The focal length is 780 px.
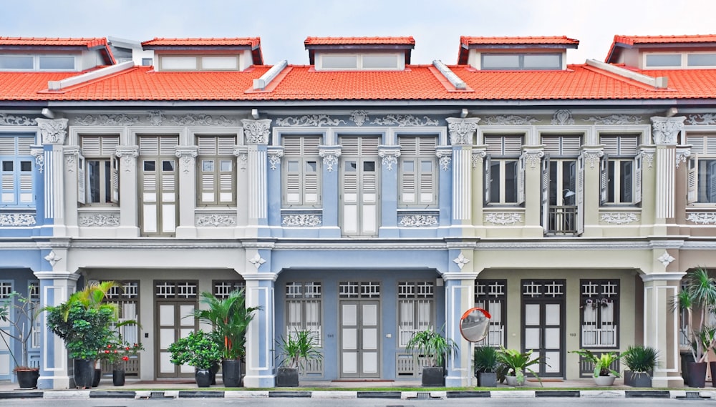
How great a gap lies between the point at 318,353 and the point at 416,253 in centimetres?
364

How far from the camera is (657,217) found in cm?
1841

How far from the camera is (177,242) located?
18516 mm

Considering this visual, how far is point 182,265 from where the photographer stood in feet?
61.1

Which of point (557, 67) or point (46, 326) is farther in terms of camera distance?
point (557, 67)

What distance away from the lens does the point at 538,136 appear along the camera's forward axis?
18.8 metres

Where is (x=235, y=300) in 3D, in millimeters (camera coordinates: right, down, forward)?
(-2850, 2243, 18203)

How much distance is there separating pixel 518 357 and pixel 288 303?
19.2 feet

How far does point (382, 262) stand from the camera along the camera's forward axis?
61.3 feet

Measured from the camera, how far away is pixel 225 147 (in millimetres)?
18891

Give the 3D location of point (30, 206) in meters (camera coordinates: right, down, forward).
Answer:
(-7.78, 0.07, 18.64)

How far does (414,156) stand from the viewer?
18969mm

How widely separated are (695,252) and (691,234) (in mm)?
435

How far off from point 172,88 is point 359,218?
5772mm

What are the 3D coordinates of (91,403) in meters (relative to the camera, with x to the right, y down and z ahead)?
(-5.67, 4.25, 16.67)

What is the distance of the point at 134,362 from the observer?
2002 cm

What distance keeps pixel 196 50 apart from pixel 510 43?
345 inches

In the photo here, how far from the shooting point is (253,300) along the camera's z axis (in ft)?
60.8

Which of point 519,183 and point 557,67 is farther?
point 557,67

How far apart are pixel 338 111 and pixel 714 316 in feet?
35.3
